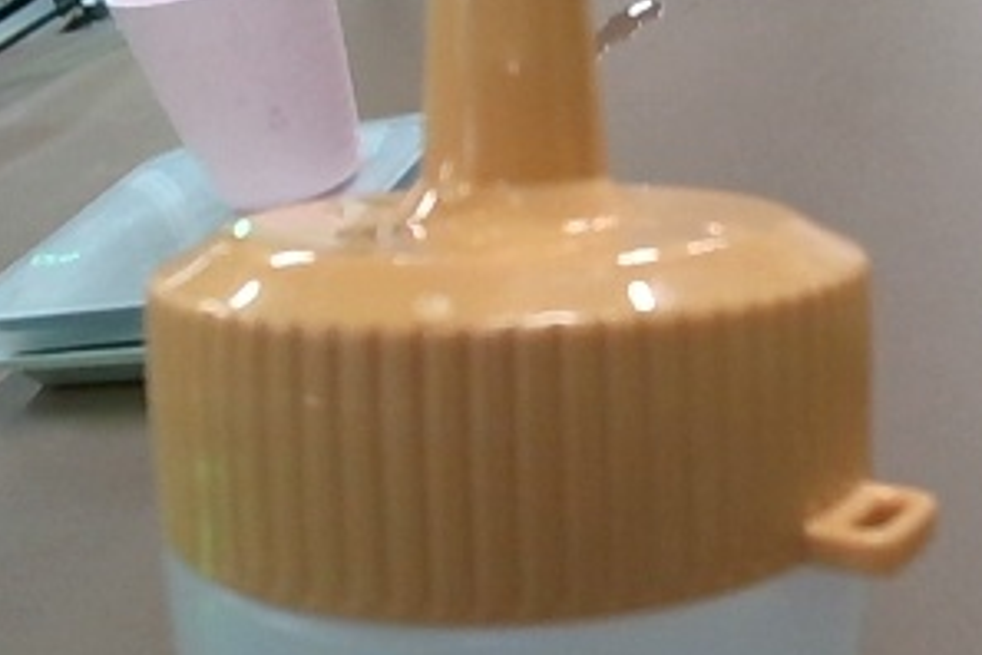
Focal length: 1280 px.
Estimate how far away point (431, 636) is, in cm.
7.7
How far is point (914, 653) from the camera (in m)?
0.266
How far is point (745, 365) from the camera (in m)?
0.080
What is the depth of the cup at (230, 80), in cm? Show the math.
Real span ≈ 6.3 cm
Opposite edges: (161, 98), (344, 53)
Span in pixels = √((344 − 161)² + (98 − 53)²) = 188 px
Distance from the camera = focal length × real span ÷ span in pixels = 1280 × 6.3 ÷ 188 = 42.9 cm
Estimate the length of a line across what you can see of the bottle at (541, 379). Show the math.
Real span ≈ 4.8 cm
Opposite edges: (154, 422), (868, 343)
Span in pixels = √((868 − 154)² + (422 − 343)²) = 718 px
